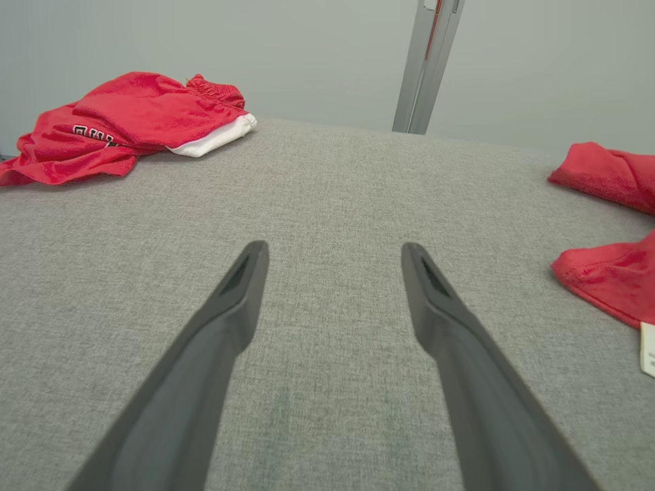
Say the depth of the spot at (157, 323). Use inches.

6.7

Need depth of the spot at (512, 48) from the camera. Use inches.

22.8

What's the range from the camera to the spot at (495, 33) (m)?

0.565

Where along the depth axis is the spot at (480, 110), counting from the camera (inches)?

25.7

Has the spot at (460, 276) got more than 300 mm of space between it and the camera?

No

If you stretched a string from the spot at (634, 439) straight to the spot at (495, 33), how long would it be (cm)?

64.2

